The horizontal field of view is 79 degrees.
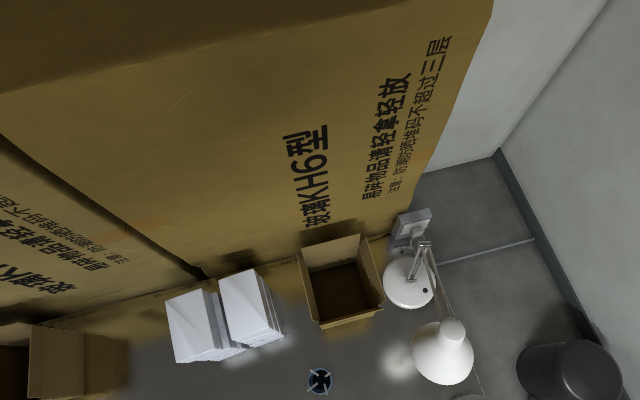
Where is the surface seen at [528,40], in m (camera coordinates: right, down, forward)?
(0.756, -0.579, 1.404)

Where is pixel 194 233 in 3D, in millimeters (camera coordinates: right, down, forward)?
(-304, 81, 938)

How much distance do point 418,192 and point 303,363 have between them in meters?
1.318

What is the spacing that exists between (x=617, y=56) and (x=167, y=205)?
1.529 m

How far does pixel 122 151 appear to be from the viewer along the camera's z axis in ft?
1.937

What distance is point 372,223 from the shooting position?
1216 mm

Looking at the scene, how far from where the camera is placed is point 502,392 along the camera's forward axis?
5.886ft

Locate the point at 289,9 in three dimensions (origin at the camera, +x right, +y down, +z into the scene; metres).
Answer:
(-0.038, -0.235, 0.478)

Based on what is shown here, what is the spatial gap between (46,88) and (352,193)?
25.85 inches

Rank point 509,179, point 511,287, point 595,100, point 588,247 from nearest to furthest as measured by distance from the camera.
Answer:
1. point 595,100
2. point 588,247
3. point 511,287
4. point 509,179

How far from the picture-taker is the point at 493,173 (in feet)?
7.344

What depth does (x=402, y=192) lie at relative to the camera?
1.050 m

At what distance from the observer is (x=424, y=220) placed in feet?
3.843

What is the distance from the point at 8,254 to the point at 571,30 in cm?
183.0

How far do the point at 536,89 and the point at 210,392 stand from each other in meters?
1.772

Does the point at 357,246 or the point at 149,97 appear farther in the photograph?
the point at 357,246

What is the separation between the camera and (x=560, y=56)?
5.069 ft

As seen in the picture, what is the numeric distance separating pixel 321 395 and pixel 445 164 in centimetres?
151.6

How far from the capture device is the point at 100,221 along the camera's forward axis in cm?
77.4

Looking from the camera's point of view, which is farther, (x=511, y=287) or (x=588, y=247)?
(x=511, y=287)

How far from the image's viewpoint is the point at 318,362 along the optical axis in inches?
46.30

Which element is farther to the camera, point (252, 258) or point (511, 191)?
point (511, 191)

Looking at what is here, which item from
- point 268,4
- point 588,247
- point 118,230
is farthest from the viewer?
point 588,247
